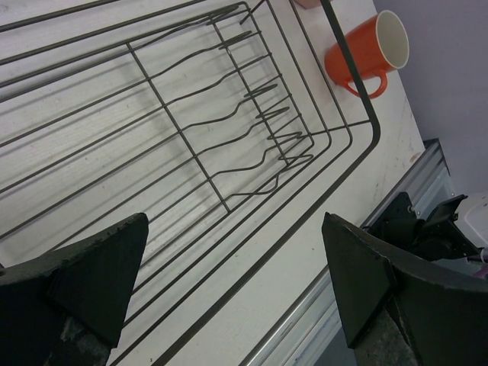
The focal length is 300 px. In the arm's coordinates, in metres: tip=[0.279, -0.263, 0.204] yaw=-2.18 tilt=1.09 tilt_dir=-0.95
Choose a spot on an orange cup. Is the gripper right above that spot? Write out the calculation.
Orange cup: pixel (378, 42)
Going straight down, the gripper lands at: (136, 230)
Gap right in the image ≈ 0.273 m
Gap up in the image ≈ 0.255 m
Image right, in the arm's axes = (cos(yaw), sin(yaw)) = (cos(-2.18), sin(-2.18)) = (-0.572, -0.820)
Image up, in the arm's axes = (-sin(yaw), cos(yaw)) = (0.820, -0.572)
Move = gap right * image right + gap up * image up = 0.273 * (-0.572, -0.820) + 0.255 * (0.820, -0.572) = (0.053, -0.370) m
Goal = tip + move = (0.279, -0.263) + (0.053, -0.370) = (0.332, -0.633) m
Length of the move = sqrt(0.053^2 + (-0.370)^2) = 0.374 m
Lined up (within 0.02 m)? 0.374 >= 0.02, so no
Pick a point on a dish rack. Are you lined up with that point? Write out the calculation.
Dish rack: pixel (163, 113)
Going straight down, the gripper lands at: (136, 230)
Gap right in the image ≈ 0.020 m
Gap up in the image ≈ 0.131 m
Image right, in the arm's axes = (cos(yaw), sin(yaw)) = (cos(-2.18), sin(-2.18)) = (-0.572, -0.820)
Image up, in the arm's axes = (-sin(yaw), cos(yaw)) = (0.820, -0.572)
Move = gap right * image right + gap up * image up = 0.020 * (-0.572, -0.820) + 0.131 * (0.820, -0.572) = (0.096, -0.091) m
Goal = tip + move = (0.279, -0.263) + (0.096, -0.091) = (0.375, -0.354) m
Length of the move = sqrt(0.096^2 + (-0.091)^2) = 0.132 m
Lined up (within 0.02 m)? 0.132 >= 0.02, so no
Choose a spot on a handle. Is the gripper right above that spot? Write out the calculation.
Handle: pixel (382, 74)
Going straight down, the gripper lands at: (136, 230)
Gap right in the image ≈ 0.305 m
Gap up in the image ≈ 0.225 m
Image right, in the arm's axes = (cos(yaw), sin(yaw)) = (cos(-2.18), sin(-2.18)) = (-0.572, -0.820)
Image up, in the arm's axes = (-sin(yaw), cos(yaw)) = (0.820, -0.572)
Move = gap right * image right + gap up * image up = 0.305 * (-0.572, -0.820) + 0.225 * (0.820, -0.572) = (0.010, -0.379) m
Goal = tip + move = (0.279, -0.263) + (0.010, -0.379) = (0.289, -0.642) m
Length of the move = sqrt(0.010^2 + (-0.379)^2) = 0.379 m
Lined up (within 0.02 m)? 0.379 >= 0.02, so no
